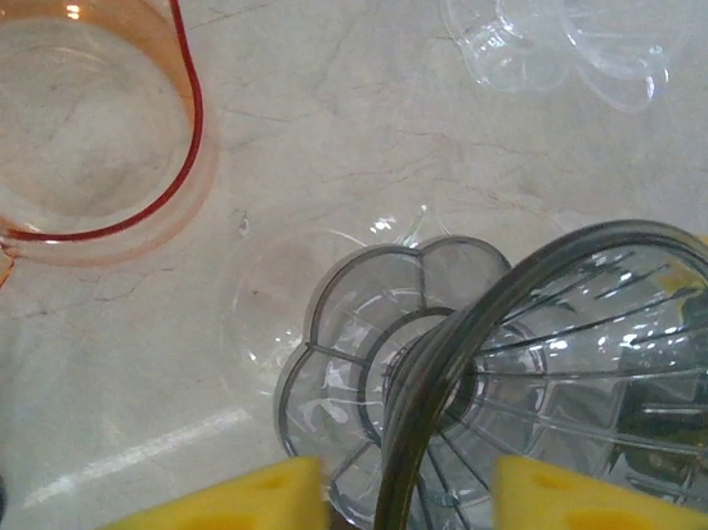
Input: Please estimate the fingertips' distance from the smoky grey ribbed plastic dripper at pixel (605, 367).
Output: About 7.4 cm from the smoky grey ribbed plastic dripper at pixel (605, 367).
